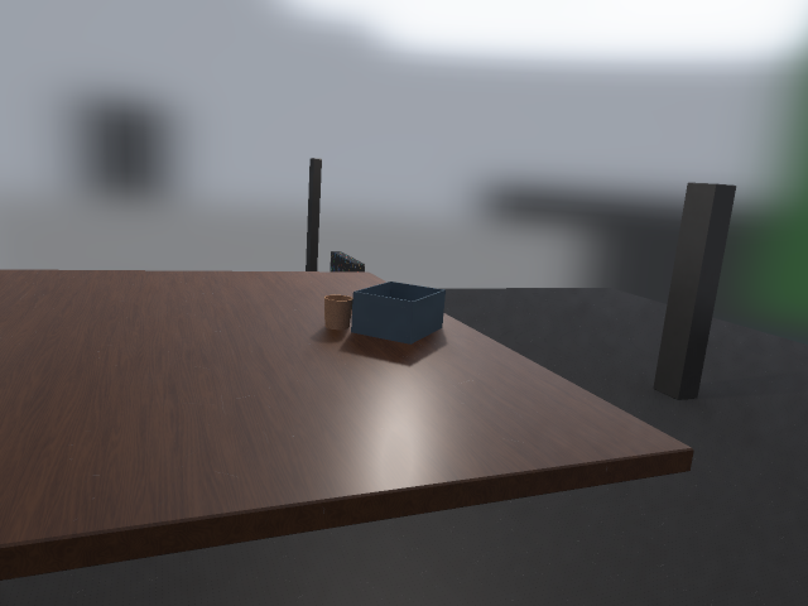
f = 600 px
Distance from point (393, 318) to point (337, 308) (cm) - 11 centimeters
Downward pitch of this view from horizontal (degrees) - 12°
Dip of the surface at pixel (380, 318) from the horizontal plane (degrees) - 90°
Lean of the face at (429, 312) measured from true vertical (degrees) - 0°
